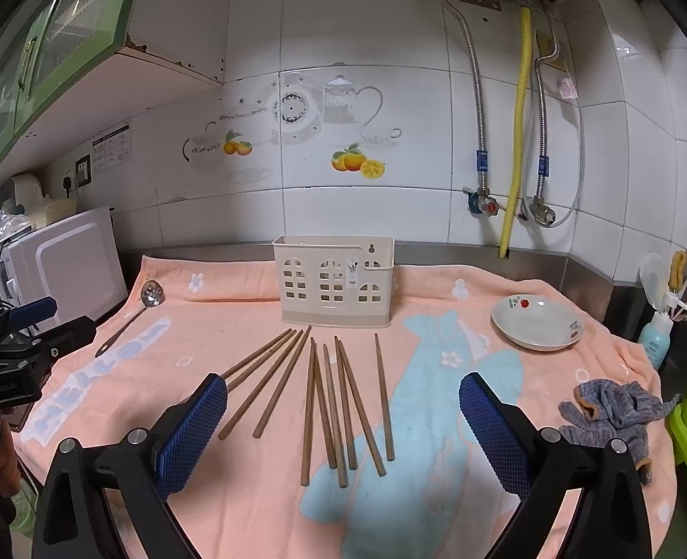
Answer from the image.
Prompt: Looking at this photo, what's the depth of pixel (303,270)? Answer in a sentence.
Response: Looking through the camera, pixel (303,270) is about 18 inches away.

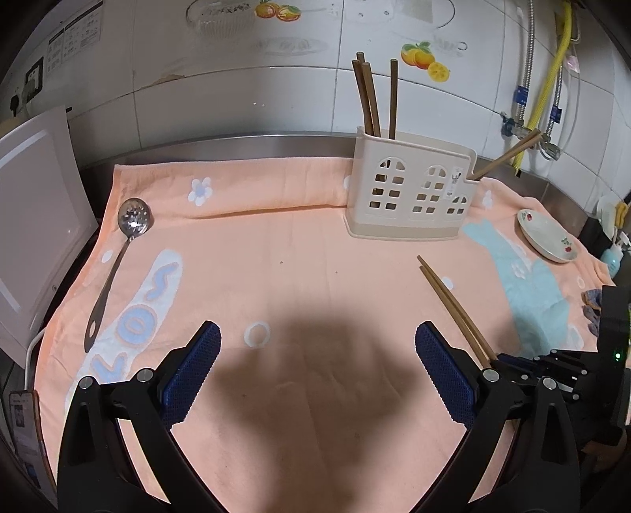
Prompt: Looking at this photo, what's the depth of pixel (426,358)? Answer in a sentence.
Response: Looking through the camera, pixel (426,358) is about 4 inches away.

